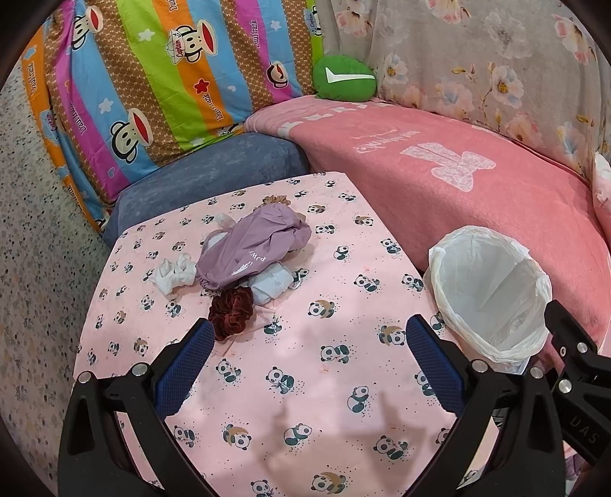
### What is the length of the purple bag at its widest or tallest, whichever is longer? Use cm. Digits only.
17.3

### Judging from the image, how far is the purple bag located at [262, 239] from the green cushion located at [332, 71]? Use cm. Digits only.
115.3

